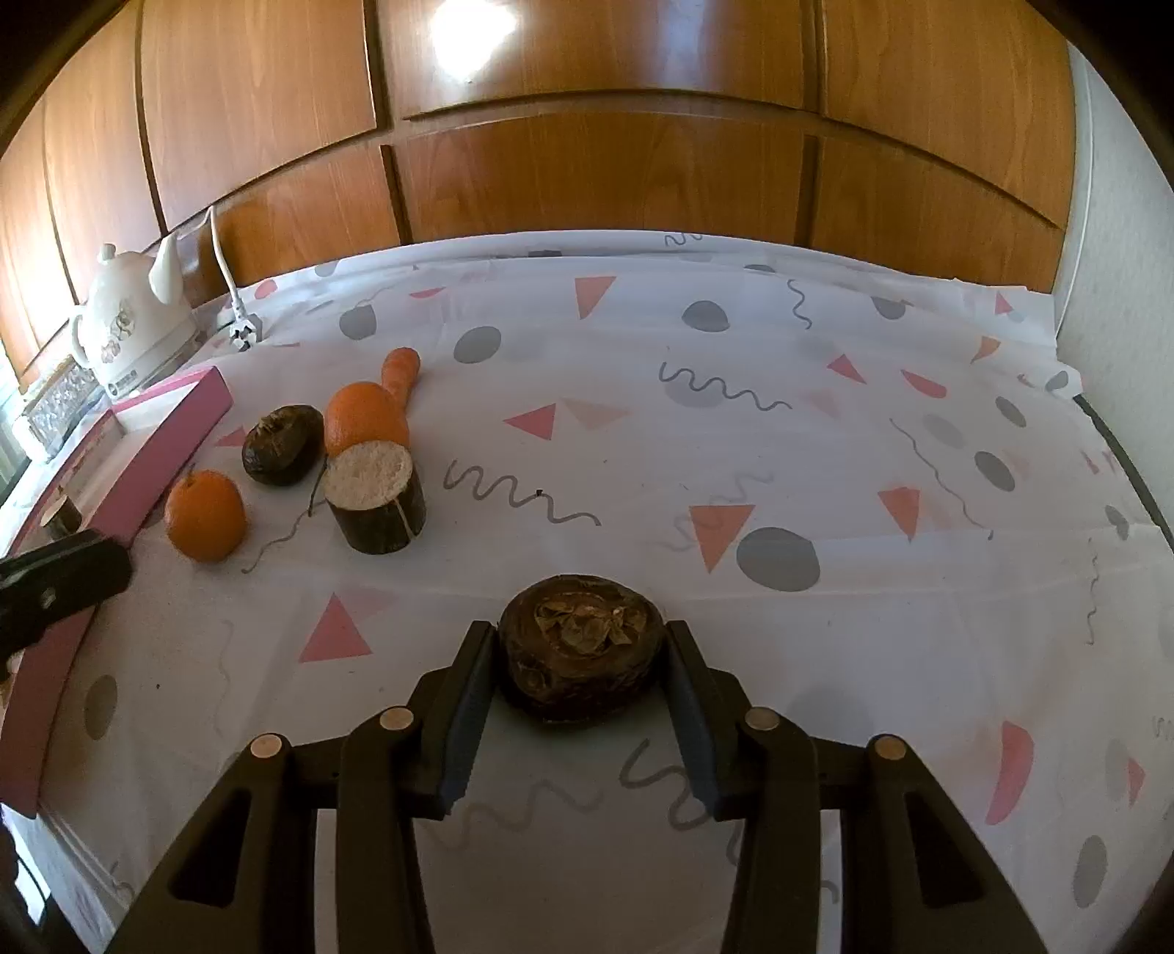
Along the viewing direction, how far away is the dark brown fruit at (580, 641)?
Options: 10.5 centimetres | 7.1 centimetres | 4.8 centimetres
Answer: 10.5 centimetres
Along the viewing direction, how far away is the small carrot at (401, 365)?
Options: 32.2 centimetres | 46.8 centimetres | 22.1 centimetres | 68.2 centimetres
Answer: 22.1 centimetres
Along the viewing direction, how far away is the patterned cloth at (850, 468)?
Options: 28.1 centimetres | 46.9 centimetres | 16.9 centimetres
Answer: 16.9 centimetres
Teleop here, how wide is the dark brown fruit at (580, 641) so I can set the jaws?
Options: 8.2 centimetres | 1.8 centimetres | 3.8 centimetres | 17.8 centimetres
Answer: 3.8 centimetres
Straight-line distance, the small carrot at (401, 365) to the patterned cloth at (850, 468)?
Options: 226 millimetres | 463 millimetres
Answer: 226 millimetres
